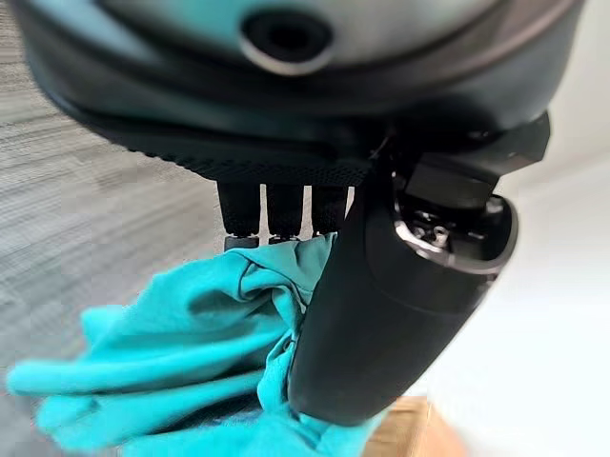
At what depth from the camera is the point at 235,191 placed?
123 mm

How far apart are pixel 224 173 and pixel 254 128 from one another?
0.116 ft

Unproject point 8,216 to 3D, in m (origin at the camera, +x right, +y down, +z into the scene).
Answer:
(-0.479, -0.036, 0.439)

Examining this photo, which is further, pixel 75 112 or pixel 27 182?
pixel 27 182

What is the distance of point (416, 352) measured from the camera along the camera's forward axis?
6.6 centimetres

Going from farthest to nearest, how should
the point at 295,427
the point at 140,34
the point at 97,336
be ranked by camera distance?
the point at 97,336, the point at 295,427, the point at 140,34

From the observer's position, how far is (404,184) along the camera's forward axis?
2.34 inches

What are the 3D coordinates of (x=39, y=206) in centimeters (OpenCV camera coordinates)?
(-45.7, -5.5, 47.0)

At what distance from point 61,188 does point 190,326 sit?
567 mm

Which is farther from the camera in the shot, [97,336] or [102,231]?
[102,231]

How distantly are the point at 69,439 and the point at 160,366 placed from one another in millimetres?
53

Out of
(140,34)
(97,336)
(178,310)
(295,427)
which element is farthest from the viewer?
(97,336)

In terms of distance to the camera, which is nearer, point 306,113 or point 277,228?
point 306,113

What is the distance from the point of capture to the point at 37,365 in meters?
0.132

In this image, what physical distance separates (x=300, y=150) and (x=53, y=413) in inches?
6.06

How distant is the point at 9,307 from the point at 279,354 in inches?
20.92

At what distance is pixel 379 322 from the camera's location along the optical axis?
6.4 cm

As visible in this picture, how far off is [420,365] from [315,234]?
0.288ft

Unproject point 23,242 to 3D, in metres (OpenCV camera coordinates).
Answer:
(-0.455, 0.004, 0.441)

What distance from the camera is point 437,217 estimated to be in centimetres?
6.1

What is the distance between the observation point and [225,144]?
6.1cm

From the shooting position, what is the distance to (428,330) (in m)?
0.062

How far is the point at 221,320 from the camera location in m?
0.109
